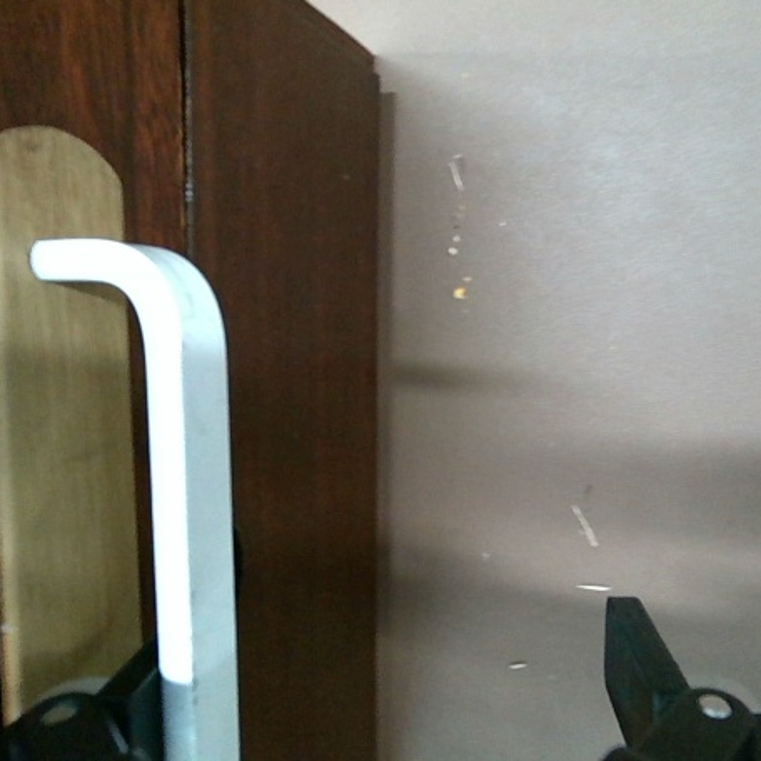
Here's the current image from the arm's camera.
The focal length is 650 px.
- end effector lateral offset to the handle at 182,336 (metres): left 0.036
